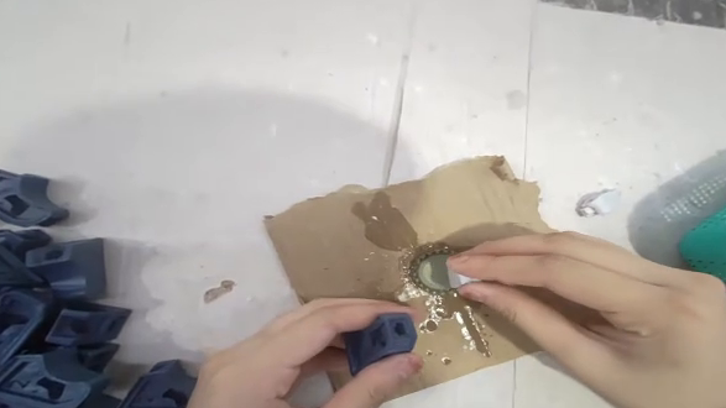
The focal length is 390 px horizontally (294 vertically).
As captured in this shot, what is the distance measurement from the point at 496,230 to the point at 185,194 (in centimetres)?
16.9

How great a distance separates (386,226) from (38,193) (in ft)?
0.561

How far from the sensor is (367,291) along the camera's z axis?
0.202 meters

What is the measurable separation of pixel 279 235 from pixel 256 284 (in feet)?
0.115

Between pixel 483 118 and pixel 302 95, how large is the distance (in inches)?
4.17

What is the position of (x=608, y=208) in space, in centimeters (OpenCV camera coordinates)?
(14.0, 0.4, 21.7)

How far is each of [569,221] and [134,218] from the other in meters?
0.237

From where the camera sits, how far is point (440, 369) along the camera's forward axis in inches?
7.61

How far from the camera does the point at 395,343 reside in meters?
0.153

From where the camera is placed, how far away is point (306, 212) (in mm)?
210

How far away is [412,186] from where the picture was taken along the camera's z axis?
21.4 centimetres

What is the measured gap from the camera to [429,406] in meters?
0.190

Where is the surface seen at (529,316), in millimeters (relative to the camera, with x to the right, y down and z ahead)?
(69, 62, 155)

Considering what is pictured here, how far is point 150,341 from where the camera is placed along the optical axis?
0.190 metres

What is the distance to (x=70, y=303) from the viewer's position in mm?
180

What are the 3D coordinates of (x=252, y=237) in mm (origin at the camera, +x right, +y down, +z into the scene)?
(-57, 24, 205)

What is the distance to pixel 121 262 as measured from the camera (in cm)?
20.0

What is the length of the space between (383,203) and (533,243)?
0.082 meters
